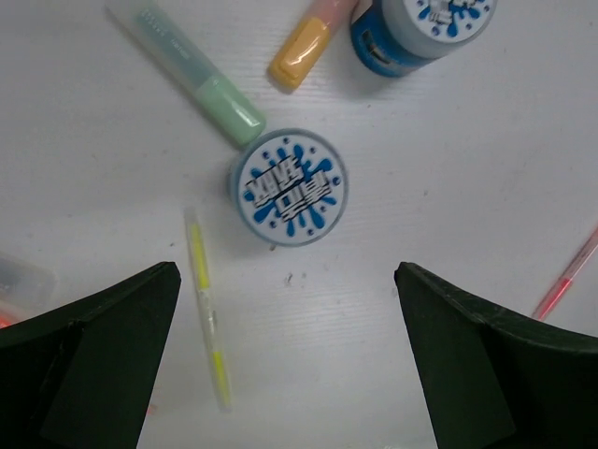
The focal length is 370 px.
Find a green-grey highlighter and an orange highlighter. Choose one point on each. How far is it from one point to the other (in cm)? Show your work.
Green-grey highlighter: pixel (142, 18), depth ≈ 22.3 cm
Orange highlighter: pixel (304, 47), depth ≈ 23.9 cm
Difference in the image plane ≈ 10.1 cm
Depth difference = 23.9 − 22.3 = 1.6 cm
Straight-line distance = √(difference in the image plane² + depth difference²) = √(10.1² + 1.6²) = 10.2 cm
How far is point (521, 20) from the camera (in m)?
0.287
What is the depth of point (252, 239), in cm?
26.3
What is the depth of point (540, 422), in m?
0.064
